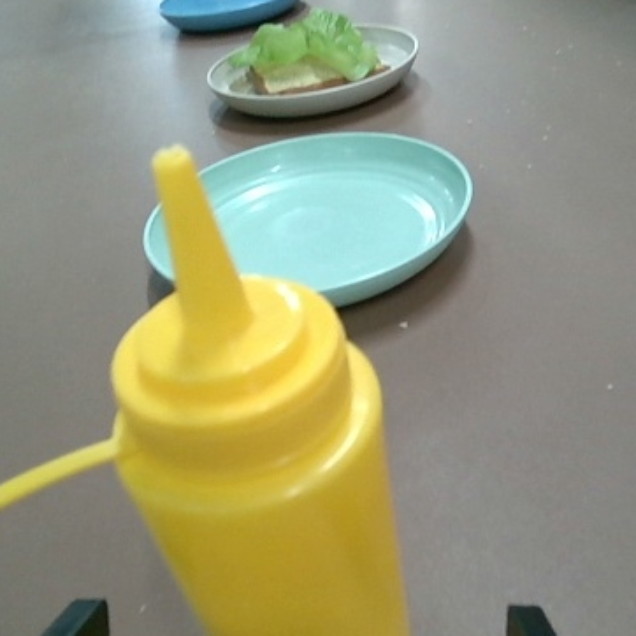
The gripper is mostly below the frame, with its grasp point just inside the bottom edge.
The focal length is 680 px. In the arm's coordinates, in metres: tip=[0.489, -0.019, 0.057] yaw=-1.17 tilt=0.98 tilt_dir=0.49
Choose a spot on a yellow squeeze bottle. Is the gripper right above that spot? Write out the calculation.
Yellow squeeze bottle: at (252, 448)
Where the gripper would land: (314, 619)
Gap right in the image ≈ 0.006 m (measured in the arm's xy plane; from this camera angle, the point appears left of the landing spot)
Gap up in the image ≈ -0.018 m (measured in the arm's xy plane; from this camera angle, the point appears above the landing spot)
Image right, in the arm's axes = (cos(yaw), sin(yaw)) = (cos(-1.17), sin(-1.17)) = (0.390, -0.921)
Image up, in the arm's axes = (-sin(yaw), cos(yaw)) = (0.921, 0.390)
Move = gap right × image right + gap up × image up = 0.006 × (0.390, -0.921) + (-0.018) × (0.921, 0.390) = (-0.014, -0.013) m
Goal = tip + move = (0.489, -0.019) + (-0.014, -0.013) = (0.475, -0.032) m
Length of the move = √((-0.014)² + (-0.013)²) = 0.019 m
Lined up (within 0.02 m)? 0.019 < 0.02, so yes
